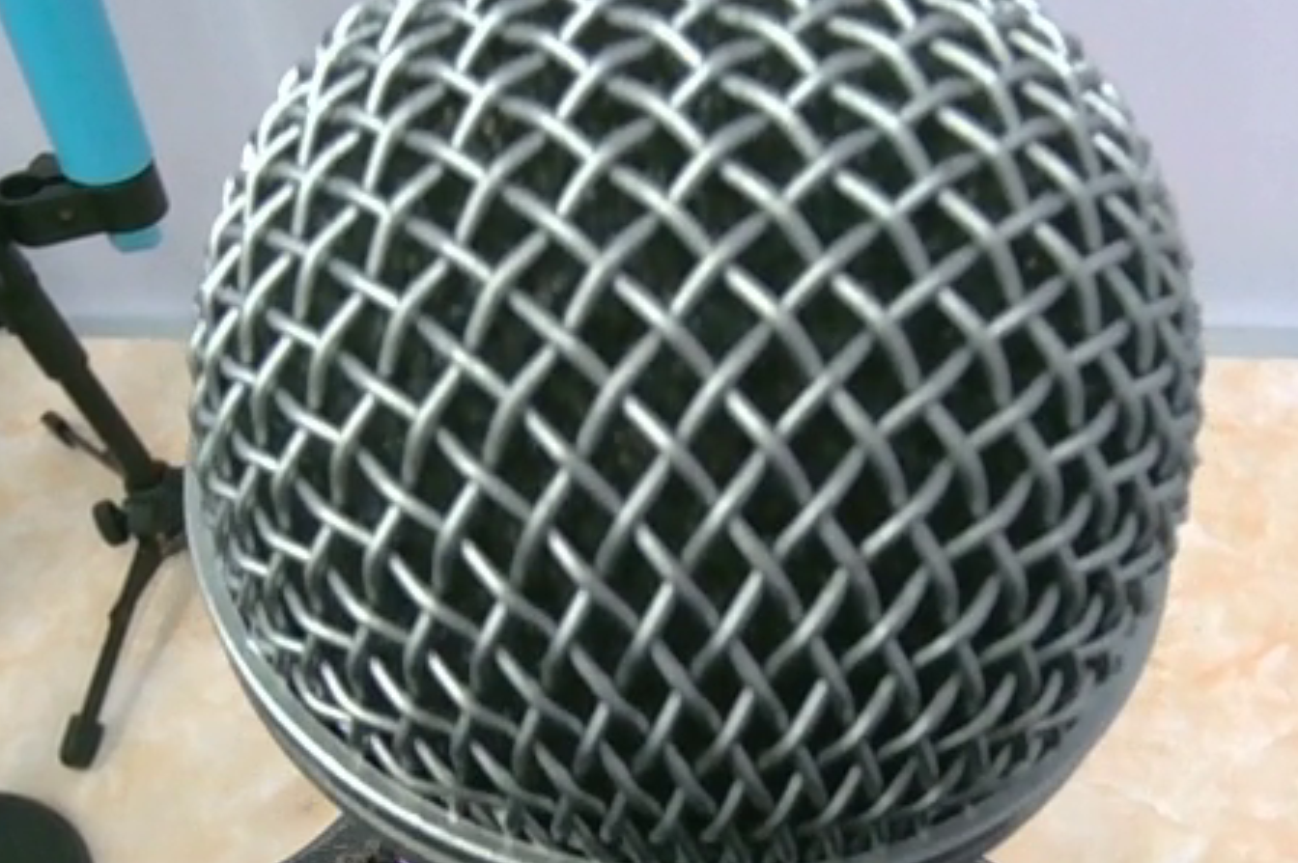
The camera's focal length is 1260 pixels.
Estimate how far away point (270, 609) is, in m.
0.071
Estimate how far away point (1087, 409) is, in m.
0.067
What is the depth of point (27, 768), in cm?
53.1
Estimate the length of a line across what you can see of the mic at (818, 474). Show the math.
True size ≈ 5.8 cm
Edges: (283, 747), (1189, 285)
Size in the image = √((1189 - 283)² + (747 - 285)²) = 1017 px
